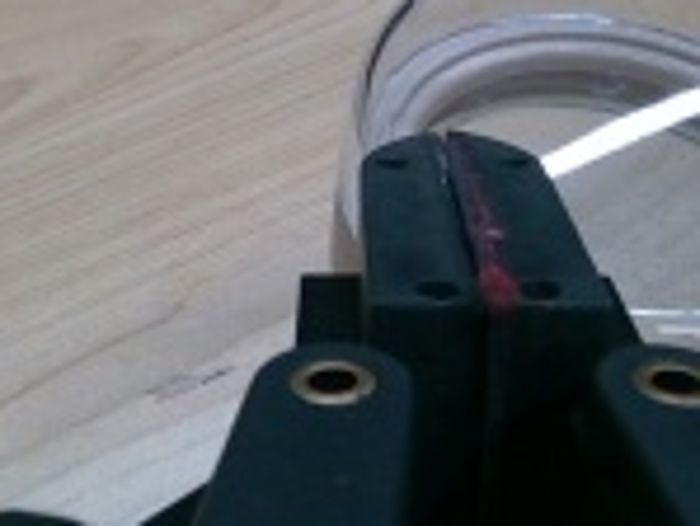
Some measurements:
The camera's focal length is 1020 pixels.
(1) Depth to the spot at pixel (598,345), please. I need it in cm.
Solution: It's roughly 8.0 cm from the lens.
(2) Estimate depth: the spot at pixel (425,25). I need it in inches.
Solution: Approximately 5.8 in.
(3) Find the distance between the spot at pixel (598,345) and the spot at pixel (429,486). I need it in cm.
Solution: Straight line: 1.7 cm.
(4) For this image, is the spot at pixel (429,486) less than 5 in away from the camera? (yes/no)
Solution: yes
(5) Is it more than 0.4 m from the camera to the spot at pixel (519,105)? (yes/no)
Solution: no
